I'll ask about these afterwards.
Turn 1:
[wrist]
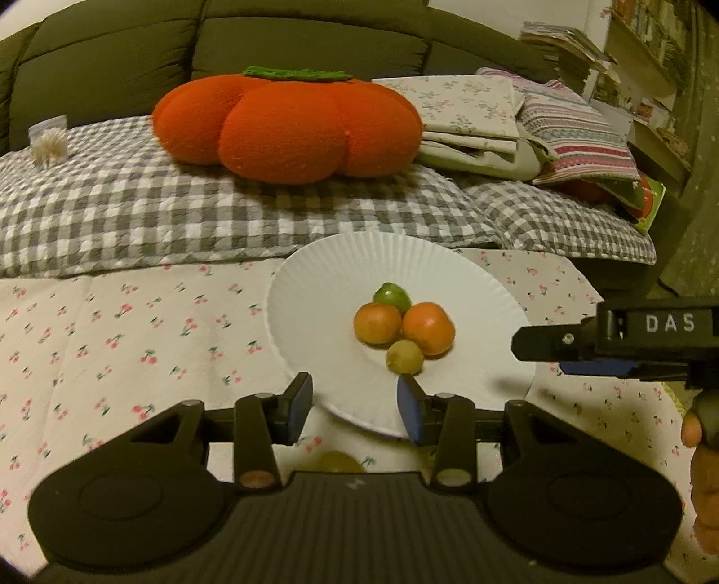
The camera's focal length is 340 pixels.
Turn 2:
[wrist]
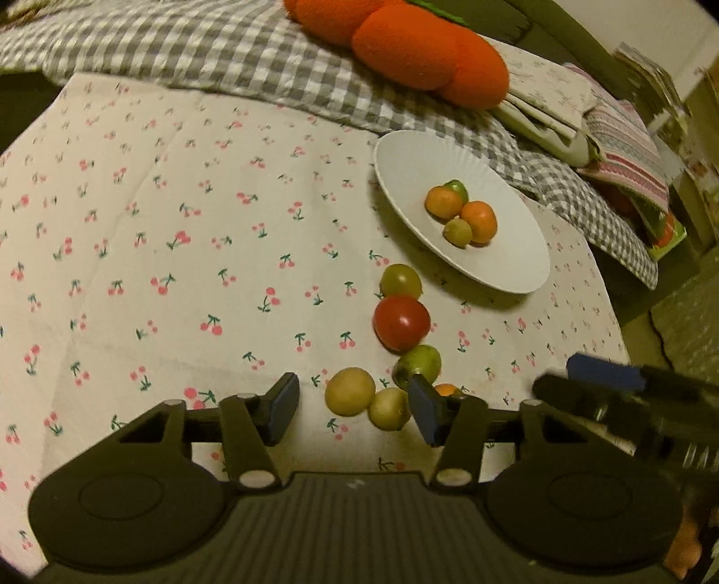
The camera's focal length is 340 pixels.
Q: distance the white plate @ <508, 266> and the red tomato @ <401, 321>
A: Looks like 16.4 cm.
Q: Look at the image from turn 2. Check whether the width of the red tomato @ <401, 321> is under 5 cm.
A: Yes
